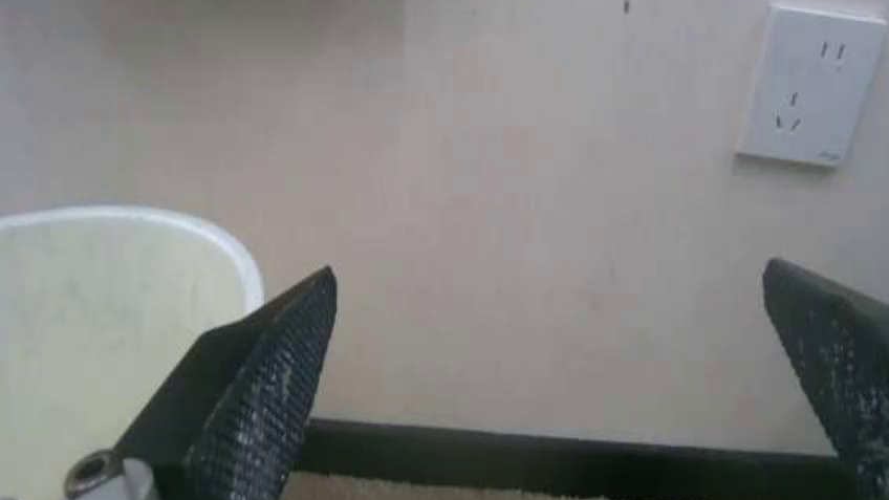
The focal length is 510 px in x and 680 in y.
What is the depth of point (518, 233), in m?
0.455
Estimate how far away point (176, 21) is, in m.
0.390
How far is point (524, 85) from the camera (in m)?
0.407
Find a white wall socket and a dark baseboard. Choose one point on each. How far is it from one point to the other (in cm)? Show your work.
White wall socket: at (808, 84), depth ≈ 39.5 cm
Dark baseboard: at (587, 468), depth ≈ 55.0 cm
Offset across the image ≈ 30.8 cm
Depth offset = 55.0 - 39.5 = 15.5 cm
Distance = √(offset across the image² + depth offset²) = √(30.8² + 15.5²) = 34.5 cm
